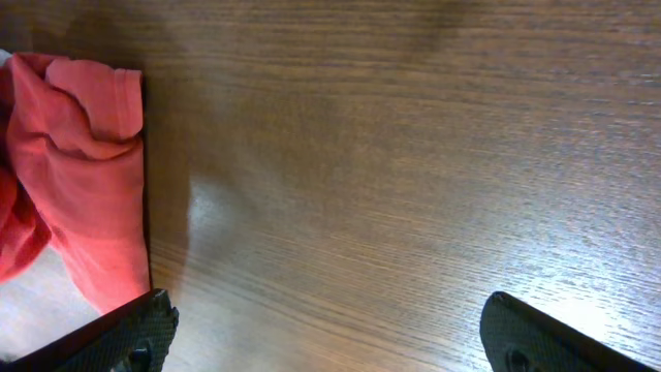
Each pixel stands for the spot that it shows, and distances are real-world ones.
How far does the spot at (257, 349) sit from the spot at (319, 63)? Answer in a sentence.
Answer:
My estimate is 23.6 cm.
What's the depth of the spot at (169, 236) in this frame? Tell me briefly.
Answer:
Around 27.5 cm.
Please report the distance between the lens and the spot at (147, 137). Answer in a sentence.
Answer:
Its depth is about 24.8 cm.
